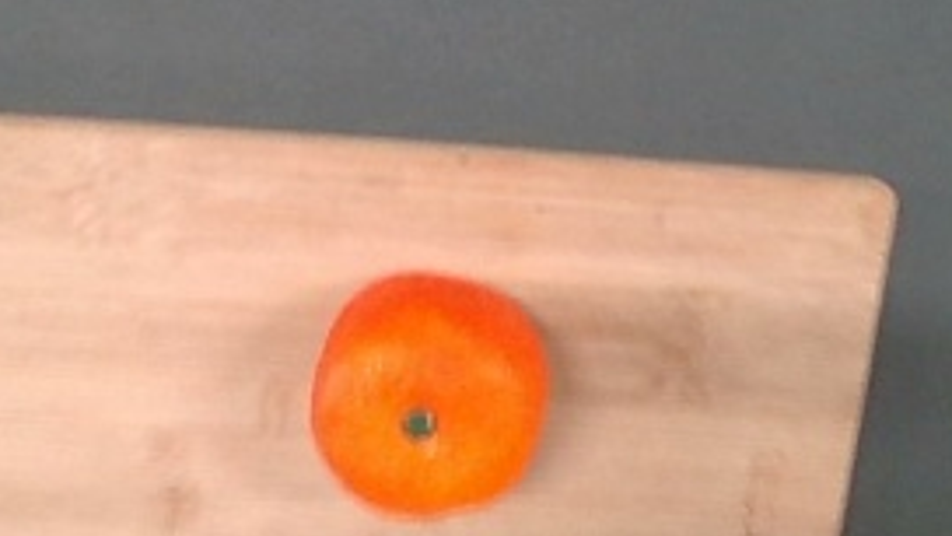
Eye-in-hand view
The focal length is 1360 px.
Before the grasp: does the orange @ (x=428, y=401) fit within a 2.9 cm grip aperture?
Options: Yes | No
No
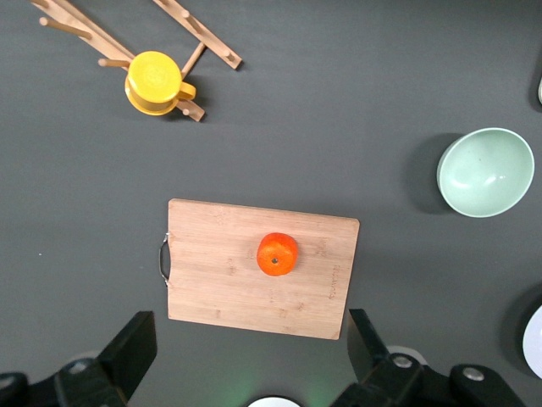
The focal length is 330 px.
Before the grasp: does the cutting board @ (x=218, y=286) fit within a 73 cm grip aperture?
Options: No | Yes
Yes
